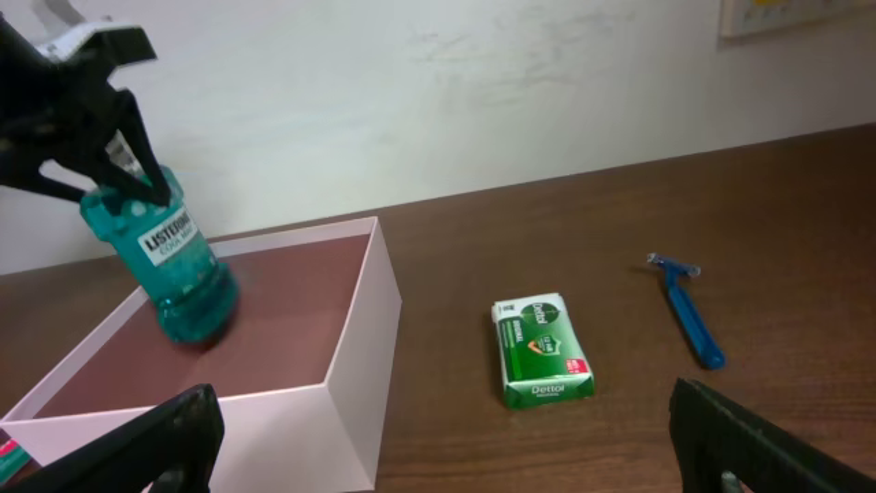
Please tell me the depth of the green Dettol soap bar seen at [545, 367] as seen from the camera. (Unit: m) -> Approx. 0.288 m
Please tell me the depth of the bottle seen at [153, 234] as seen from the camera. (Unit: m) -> Approx. 0.321 m
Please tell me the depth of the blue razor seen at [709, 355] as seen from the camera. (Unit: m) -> Approx. 0.293 m
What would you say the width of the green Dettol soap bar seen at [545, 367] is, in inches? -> Approx. 2.1 in
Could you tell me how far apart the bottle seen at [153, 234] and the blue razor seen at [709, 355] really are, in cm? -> Approx. 39.7 cm
